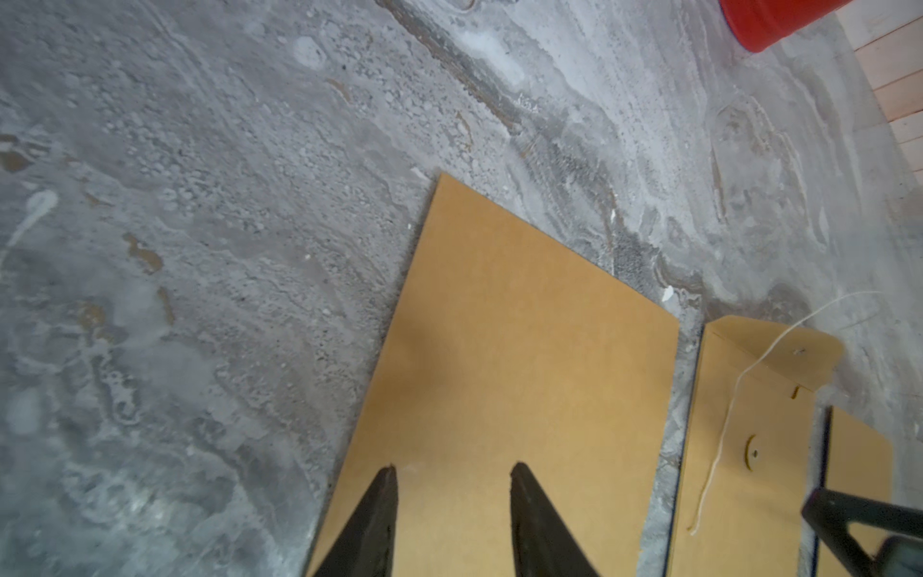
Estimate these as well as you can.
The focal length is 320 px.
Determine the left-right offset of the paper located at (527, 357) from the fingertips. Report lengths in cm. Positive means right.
+3.3
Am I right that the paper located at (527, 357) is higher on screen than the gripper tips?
yes
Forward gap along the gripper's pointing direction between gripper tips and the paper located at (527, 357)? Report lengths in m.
0.057
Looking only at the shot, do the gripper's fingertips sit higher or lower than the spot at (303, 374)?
lower
